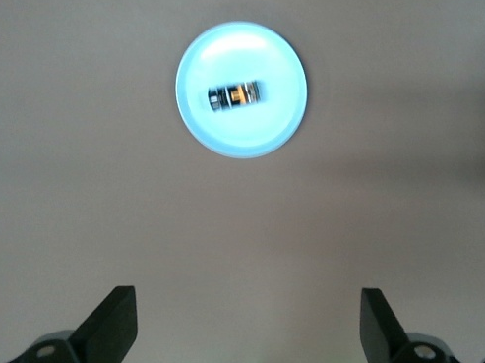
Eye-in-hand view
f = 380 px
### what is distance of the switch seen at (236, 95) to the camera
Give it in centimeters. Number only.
51.9

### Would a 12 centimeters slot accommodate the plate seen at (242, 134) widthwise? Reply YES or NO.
NO.

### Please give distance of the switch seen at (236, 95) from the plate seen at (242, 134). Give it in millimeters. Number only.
67

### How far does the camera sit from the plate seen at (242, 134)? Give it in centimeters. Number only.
56.6

